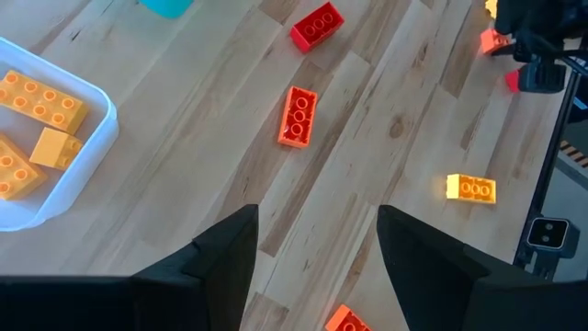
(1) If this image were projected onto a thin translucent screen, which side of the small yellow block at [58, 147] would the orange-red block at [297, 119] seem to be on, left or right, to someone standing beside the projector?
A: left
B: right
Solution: B
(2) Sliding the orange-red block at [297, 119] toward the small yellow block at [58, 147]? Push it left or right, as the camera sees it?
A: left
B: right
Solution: A
